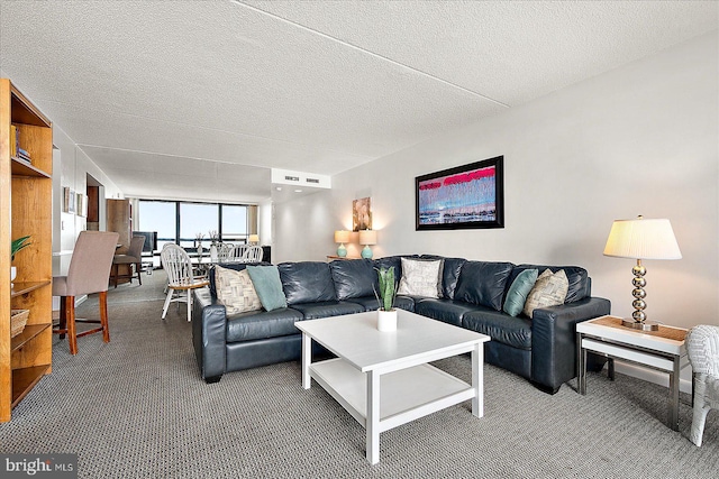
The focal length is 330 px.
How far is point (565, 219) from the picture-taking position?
312 cm

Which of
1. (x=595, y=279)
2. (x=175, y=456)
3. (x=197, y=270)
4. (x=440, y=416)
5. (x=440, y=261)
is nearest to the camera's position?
(x=175, y=456)

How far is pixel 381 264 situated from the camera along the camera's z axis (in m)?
4.00

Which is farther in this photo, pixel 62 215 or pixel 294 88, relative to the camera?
pixel 62 215

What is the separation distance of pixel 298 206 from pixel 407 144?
3246 mm

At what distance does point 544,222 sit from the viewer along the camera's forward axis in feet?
10.8

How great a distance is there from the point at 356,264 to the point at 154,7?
2727 millimetres

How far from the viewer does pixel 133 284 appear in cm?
709

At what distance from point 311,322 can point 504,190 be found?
2.58 metres

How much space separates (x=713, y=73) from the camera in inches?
89.4

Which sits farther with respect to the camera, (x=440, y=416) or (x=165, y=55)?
(x=165, y=55)

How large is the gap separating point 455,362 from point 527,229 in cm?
161

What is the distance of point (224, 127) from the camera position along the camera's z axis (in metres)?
4.12

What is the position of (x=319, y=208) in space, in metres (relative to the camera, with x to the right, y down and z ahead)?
(-0.88, -0.69, 7.32)

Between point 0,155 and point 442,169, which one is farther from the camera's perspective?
point 442,169

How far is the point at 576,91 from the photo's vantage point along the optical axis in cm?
302

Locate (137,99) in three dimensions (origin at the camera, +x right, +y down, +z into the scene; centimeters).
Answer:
(-219, -139, 329)

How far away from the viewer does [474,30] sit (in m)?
2.26

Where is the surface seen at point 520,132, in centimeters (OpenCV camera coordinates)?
(170, -112, 351)

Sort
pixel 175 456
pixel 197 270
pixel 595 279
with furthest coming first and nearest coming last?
pixel 197 270 > pixel 595 279 > pixel 175 456

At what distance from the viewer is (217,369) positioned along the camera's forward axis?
2.40 m

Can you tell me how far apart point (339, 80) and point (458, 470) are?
2.92 m

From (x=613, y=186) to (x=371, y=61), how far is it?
2251 millimetres
